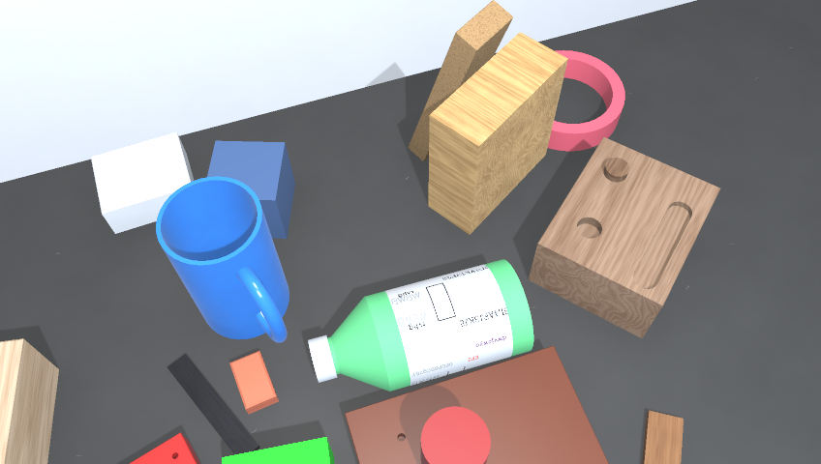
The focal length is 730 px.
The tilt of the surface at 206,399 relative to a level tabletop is 0°.
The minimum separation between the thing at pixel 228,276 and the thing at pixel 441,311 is 0.6 inches.
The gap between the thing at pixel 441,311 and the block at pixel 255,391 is 1.3 inches.
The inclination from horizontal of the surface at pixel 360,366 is 62°.
